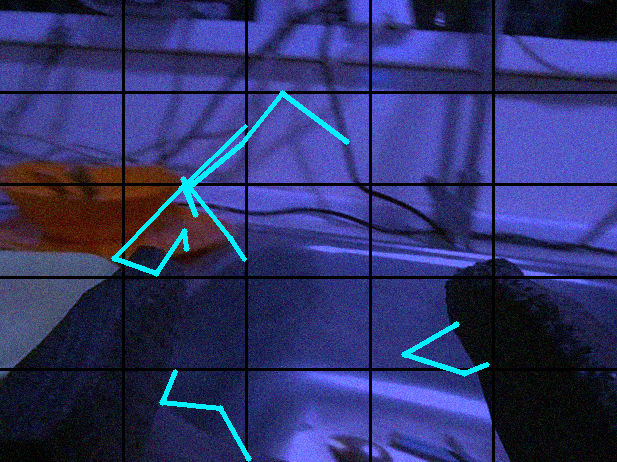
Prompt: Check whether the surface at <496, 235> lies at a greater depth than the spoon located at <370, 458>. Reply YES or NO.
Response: YES

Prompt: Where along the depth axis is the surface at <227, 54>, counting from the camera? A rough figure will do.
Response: around 23 inches

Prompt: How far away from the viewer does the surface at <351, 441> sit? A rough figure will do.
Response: around 19 inches

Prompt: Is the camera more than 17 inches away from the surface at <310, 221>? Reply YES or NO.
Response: YES

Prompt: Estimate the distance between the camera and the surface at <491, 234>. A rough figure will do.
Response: around 23 inches

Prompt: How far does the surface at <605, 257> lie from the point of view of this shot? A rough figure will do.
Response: around 22 inches

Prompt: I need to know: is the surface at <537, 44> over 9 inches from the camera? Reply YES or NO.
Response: YES

